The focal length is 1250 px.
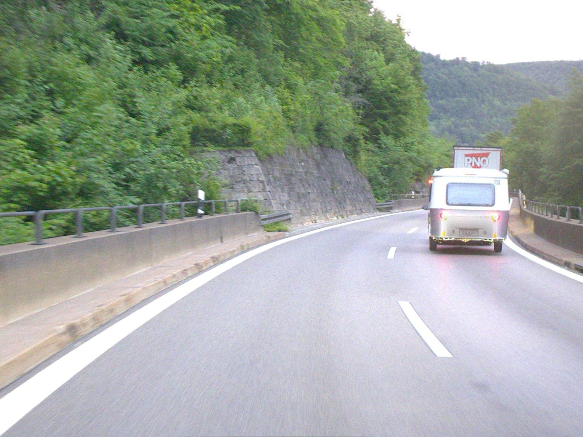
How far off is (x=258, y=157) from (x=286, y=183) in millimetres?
2739

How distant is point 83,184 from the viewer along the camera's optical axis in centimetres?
3103

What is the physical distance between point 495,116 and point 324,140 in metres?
9.06

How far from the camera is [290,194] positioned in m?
49.6

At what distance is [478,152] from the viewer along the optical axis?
215 ft

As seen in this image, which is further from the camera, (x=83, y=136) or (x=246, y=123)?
(x=246, y=123)

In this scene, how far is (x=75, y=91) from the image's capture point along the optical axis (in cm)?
3758

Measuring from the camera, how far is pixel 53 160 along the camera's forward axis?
103 ft

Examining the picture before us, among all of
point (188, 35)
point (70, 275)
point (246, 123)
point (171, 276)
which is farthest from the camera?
point (188, 35)

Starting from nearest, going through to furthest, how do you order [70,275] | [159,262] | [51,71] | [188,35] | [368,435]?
[368,435] → [70,275] → [159,262] → [51,71] → [188,35]

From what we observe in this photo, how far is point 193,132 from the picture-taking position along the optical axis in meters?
43.4

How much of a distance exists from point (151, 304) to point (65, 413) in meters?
8.14

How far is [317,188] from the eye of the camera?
57.4m

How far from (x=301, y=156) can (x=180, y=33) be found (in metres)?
8.11

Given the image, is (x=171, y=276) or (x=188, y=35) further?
(x=188, y=35)

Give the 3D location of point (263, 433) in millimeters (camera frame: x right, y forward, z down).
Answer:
(-179, 8161, 1393)

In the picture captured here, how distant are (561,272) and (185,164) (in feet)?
63.1

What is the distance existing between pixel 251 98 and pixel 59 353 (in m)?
39.6

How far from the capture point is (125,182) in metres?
36.9

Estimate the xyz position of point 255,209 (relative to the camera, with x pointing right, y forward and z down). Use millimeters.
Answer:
(-1128, 39018, -294)

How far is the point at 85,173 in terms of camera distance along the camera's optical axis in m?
30.5

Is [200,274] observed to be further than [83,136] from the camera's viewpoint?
No

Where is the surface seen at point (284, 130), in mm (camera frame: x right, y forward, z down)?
(-298, 51309, -3599)
